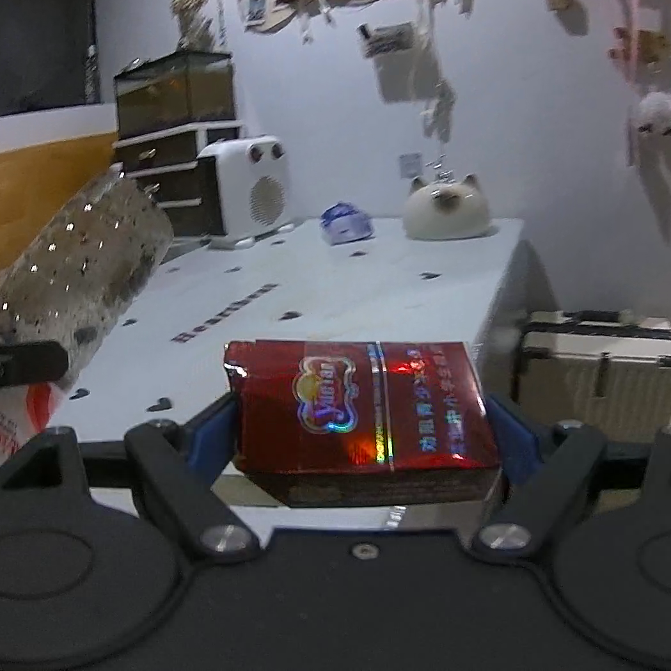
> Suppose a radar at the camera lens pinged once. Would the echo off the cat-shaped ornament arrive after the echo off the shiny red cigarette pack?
Yes
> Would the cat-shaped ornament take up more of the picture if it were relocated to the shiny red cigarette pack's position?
Yes
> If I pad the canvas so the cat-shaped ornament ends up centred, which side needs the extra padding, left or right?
Right
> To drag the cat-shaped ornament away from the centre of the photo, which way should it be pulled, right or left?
Right
